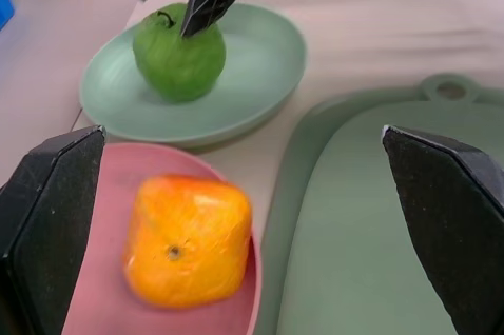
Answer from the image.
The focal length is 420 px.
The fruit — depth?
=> approx. 188 mm
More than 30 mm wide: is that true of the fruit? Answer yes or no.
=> yes
